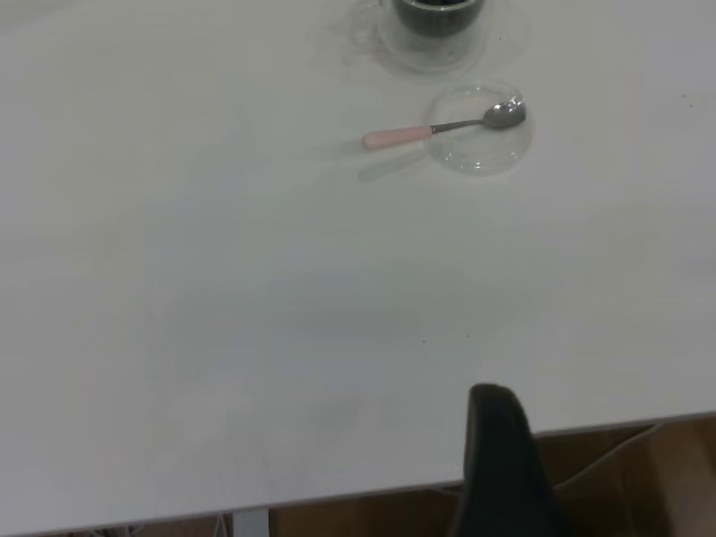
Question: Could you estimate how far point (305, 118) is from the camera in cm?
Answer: 57.0 cm

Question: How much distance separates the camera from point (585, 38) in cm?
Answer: 59.7 cm

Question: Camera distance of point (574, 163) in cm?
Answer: 54.2 cm

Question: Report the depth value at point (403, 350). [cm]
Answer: 47.9 cm

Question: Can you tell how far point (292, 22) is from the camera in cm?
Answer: 61.6 cm

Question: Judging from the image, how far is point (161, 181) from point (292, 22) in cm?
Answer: 19.3 cm

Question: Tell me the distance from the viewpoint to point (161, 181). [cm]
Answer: 54.6 cm

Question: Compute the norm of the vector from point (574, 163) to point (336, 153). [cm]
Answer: 18.9 cm

